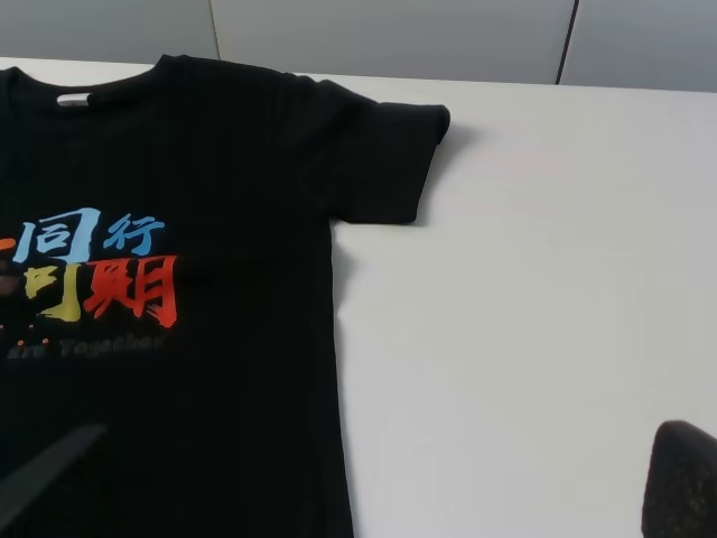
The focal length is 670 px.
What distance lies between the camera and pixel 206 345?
0.439 m

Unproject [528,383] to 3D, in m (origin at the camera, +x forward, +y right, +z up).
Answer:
(0.419, 0.106, -0.067)

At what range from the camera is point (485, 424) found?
400 millimetres

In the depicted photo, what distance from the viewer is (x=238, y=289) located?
1.542 feet

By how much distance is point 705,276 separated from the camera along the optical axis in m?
0.478

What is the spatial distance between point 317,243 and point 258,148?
12.6cm

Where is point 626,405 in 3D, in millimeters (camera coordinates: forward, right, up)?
(409, 162, -78)

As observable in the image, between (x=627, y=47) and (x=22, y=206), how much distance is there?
0.588 m

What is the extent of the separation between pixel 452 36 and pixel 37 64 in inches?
16.40

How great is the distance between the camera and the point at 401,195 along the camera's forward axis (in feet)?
1.746

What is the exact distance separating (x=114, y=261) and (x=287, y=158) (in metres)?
0.170

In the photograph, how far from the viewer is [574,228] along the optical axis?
1.677 ft

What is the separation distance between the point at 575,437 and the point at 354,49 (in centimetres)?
48.5

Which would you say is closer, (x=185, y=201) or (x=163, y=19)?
(x=185, y=201)

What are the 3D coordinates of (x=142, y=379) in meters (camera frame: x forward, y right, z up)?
(0.423, -0.133, -0.065)

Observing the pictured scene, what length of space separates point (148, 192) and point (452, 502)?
1.101ft

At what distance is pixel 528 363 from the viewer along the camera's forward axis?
1.407 feet

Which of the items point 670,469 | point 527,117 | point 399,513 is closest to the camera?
point 670,469

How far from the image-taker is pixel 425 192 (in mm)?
539

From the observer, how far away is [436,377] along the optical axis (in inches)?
16.62

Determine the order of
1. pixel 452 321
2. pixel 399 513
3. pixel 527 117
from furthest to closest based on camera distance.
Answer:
pixel 527 117
pixel 452 321
pixel 399 513

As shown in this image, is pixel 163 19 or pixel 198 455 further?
pixel 163 19

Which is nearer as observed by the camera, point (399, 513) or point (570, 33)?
point (399, 513)
